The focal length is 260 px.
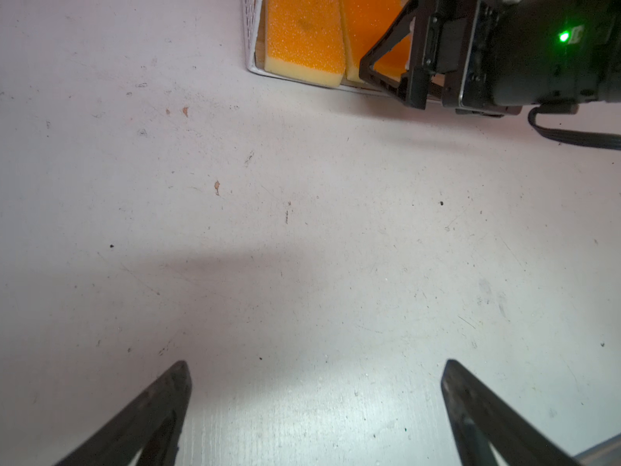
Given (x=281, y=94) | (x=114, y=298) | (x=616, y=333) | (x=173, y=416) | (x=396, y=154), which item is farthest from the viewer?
(x=616, y=333)

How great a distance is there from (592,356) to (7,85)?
1.824 feet

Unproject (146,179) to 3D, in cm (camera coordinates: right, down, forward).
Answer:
(-11.5, -3.5, 18.4)

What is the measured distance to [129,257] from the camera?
169 mm

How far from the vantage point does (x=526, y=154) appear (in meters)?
0.332

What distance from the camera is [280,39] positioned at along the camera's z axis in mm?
210

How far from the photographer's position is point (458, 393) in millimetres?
84

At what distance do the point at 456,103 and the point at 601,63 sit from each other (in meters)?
0.065

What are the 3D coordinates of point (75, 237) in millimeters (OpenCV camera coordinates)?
(-145, 2, 163)

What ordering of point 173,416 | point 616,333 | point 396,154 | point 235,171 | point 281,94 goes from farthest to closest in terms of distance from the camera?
point 616,333 → point 396,154 → point 281,94 → point 235,171 → point 173,416

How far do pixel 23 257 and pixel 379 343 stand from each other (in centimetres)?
23.6

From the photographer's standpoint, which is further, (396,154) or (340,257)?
(396,154)

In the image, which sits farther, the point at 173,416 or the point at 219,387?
the point at 219,387

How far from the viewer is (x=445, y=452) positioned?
201mm

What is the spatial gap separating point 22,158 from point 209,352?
163mm

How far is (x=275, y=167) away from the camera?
21.7 cm

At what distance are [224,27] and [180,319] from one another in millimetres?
237

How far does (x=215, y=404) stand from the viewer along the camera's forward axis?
164mm

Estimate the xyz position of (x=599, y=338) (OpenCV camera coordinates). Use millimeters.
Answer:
(324, 111, 286)

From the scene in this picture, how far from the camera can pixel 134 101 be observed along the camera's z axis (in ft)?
0.639

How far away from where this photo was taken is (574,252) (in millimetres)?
311

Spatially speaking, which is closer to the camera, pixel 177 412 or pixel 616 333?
pixel 177 412

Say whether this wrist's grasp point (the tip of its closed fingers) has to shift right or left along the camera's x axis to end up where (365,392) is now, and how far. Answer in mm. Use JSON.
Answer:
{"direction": "right", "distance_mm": 39}

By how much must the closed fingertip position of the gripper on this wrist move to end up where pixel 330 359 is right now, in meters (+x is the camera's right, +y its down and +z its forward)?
(0.013, 0.037, 0.097)

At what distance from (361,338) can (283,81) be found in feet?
0.732

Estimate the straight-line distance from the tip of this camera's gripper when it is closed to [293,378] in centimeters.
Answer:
9.8

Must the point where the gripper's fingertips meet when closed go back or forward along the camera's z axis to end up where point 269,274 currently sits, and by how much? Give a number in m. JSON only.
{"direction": "forward", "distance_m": 0.099}
